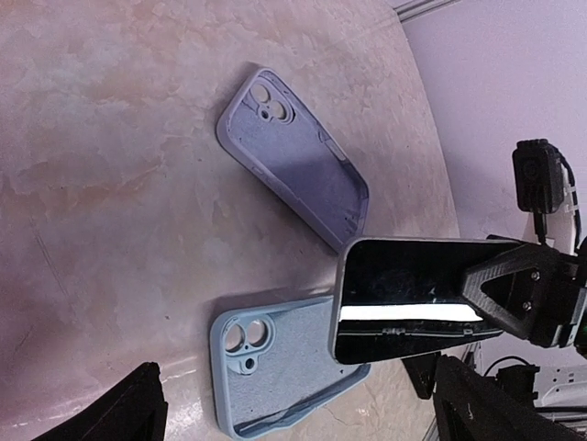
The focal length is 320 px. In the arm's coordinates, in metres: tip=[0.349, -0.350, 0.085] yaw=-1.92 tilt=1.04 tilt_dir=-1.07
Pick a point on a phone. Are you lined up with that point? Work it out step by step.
Phone: pixel (400, 307)
Going straight down, the gripper lands at: (180, 352)
Offset right in the picture ≈ 0.091 m
Offset up in the picture ≈ 0.021 m
Picture right, in the arm's axes = (cos(yaw), sin(yaw)) = (cos(-1.92), sin(-1.92)) = (-0.342, -0.940)
Picture up, in the arm's axes = (-sin(yaw), cos(yaw)) = (0.940, -0.342)
Move = offset right * picture right + offset up * picture up = 0.091 * (-0.342, -0.940) + 0.021 * (0.940, -0.342) = (-0.011, -0.093) m
Goal = tip + move = (0.349, -0.350) + (-0.011, -0.093) = (0.338, -0.443) m
Length of the move = sqrt((-0.011)^2 + (-0.093)^2) = 0.094 m
Lined up (within 0.02 m)? 0.094 >= 0.02, so no
